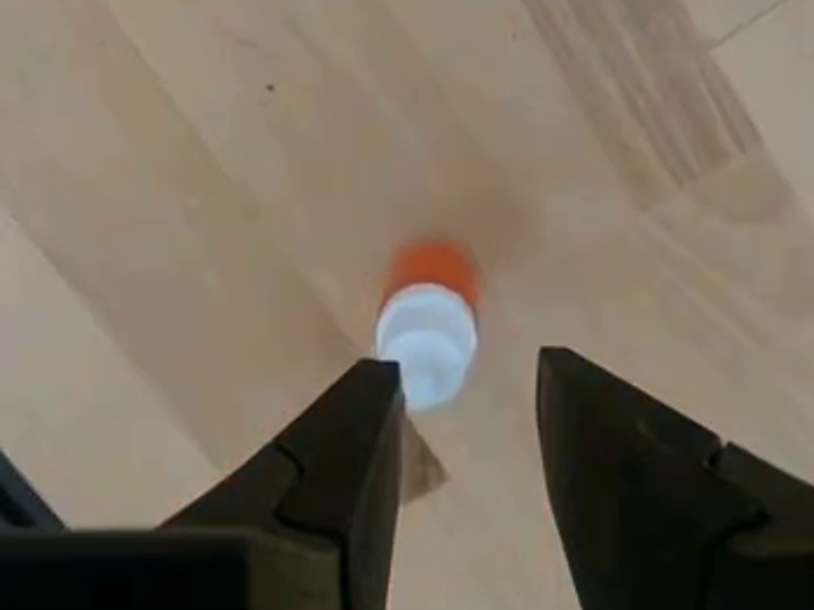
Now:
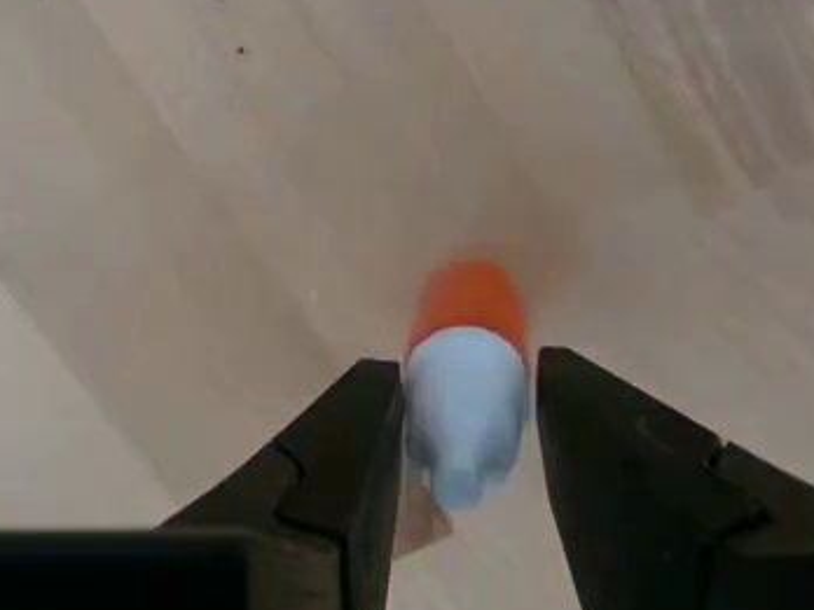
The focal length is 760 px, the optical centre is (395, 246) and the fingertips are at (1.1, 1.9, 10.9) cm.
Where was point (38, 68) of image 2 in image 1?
[100, 104]
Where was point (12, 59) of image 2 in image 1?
[78, 96]
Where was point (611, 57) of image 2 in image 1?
[562, 88]
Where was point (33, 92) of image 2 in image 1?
[95, 122]
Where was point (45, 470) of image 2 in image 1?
[99, 442]
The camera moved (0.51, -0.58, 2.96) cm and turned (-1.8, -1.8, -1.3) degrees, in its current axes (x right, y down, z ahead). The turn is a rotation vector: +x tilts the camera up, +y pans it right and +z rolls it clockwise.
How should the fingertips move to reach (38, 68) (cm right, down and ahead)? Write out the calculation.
Match in image 1: (100, 104)
Lens distortion: small
Corrected for the turn = (100, 104) rotated by (1.8, 1.8, 1.3) degrees = (129, 75)
Shift in x = 129 - 38 = 91 px
Pixels from centre = 129 - 395 = -266 px
Depth = (focal length × move right - pixels from centre × move ahead) / shift = (760 × 0.51 - (-266) × 2.96) / 91 = (387.6 - (-787.36)) / 91 = 1174.96 / 91 = 12.9 cm
Right of the camera = (x - centre x) × depth / focal length = (38 - 395) × 12.9 / 760 = -6.1 cm
Down from the camera = (y - centre y) × depth / focal length = (68 - 246) × 12.9 / 760 = -3.0 cm
Offset = (right, down, depth) - fingertips = (-6.1, -3.0, 12.9) - (1.1, 1.9, 10.9) = (-7.2, -4.9, 2.0) cm
Would closing now pinch that exact spot? no
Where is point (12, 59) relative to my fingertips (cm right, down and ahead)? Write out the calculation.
Match in image 1: (78, 96)
Lens distortion: small
Corrected for the turn = (78, 96) rotated by (1.8, 1.8, 1.3) degrees = (107, 66)
Shift in x = 107 - 12 = 95 px
Pixels from centre = 107 - 395 = -288 px
Depth = (focal length × move right - pixels from centre × move ahead) / shift = (760 × 0.51 - (-288) × 2.96) / 95 = (387.6 - (-852.48)) / 95 = 1240.08 / 95 = 13.1 cm
Right of the camera = (x - centre x) × depth / focal length = (12 - 395) × 13.1 / 760 = -6.6 cm
Down from the camera = (y - centre y) × depth / focal length = (59 - 246) × 13.1 / 760 = -3.2 cm
Offset = (right, down, depth) - fingertips = (-6.6, -3.2, 13.1) - (1.1, 1.9, 10.9) = (-7.7, -5.1, 2.2) cm
Would closing now pinch that exact spot? no
